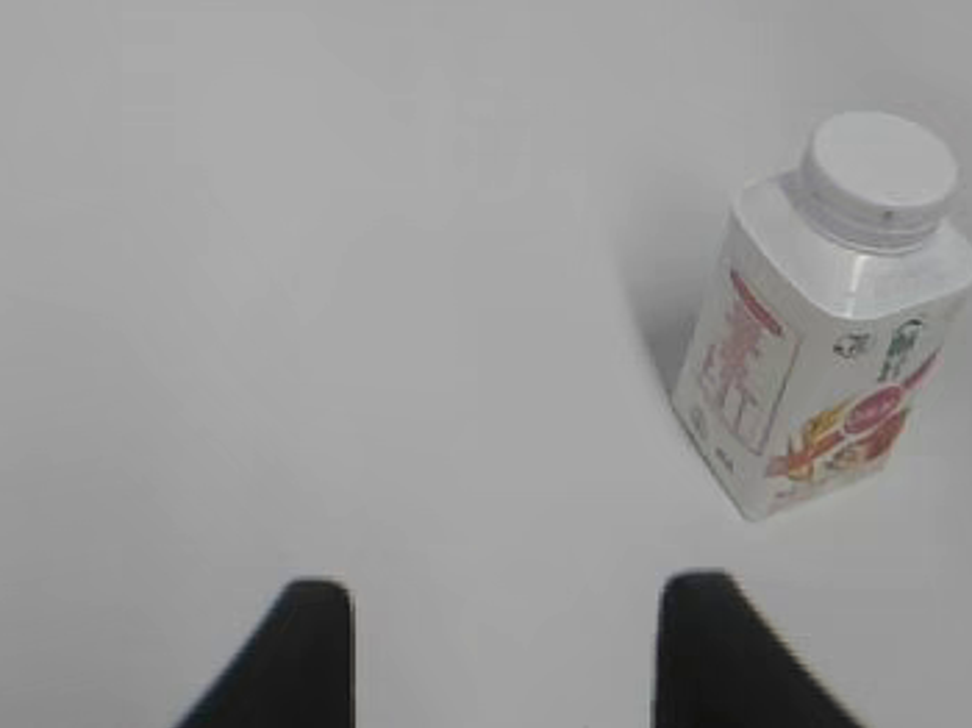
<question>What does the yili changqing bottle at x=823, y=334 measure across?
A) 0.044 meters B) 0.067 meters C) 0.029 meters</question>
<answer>B) 0.067 meters</answer>
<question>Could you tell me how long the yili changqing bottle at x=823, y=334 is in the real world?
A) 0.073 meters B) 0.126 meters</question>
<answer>B) 0.126 meters</answer>
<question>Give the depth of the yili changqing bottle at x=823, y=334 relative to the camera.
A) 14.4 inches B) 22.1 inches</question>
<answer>A) 14.4 inches</answer>
